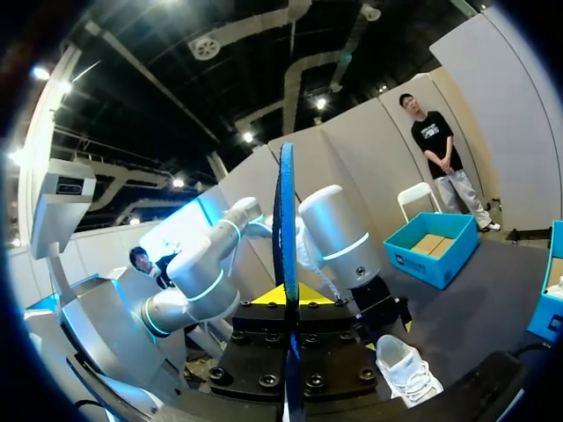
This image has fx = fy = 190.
**What's the camera's distance to the point at (x=436, y=315)?**
Depth: 0.4 metres.

**How far from the camera would you say the point at (x=329, y=211) is?**
0.3 metres, roughly.

**How far apart are the point at (x=301, y=141) and the point at (x=436, y=315) in real space, point to point?**
~1.8 metres

**Camera-to-point at (x=327, y=63) range?**
It's 3.6 metres away.

**What distance is there between the point at (x=398, y=180) and the point at (x=327, y=63)?**
Approximately 4.0 metres.

**If I'm looking through this camera, how far away is the point at (x=398, y=180)?**
Roughly 1.9 metres from the viewpoint.

